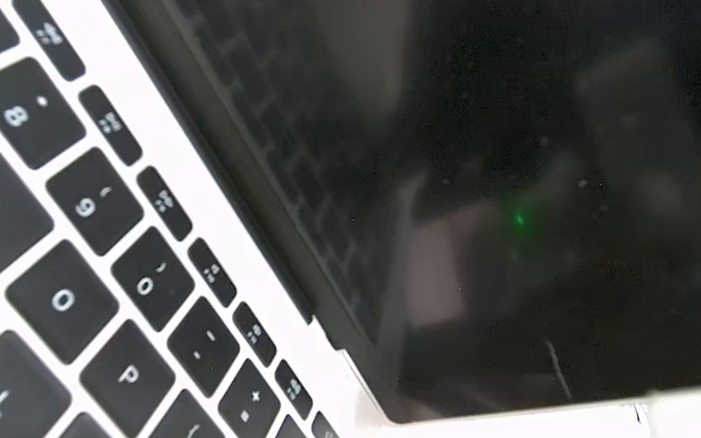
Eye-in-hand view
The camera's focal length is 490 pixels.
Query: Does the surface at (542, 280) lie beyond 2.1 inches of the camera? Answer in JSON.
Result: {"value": true}
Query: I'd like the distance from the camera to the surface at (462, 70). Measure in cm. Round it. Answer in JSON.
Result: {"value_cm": 10}
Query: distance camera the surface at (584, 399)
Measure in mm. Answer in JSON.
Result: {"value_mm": 136}
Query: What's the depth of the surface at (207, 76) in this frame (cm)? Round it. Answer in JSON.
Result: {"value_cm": 12}
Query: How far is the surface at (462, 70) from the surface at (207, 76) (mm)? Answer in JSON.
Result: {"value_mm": 58}
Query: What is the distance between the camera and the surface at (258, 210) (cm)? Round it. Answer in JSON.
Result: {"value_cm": 13}
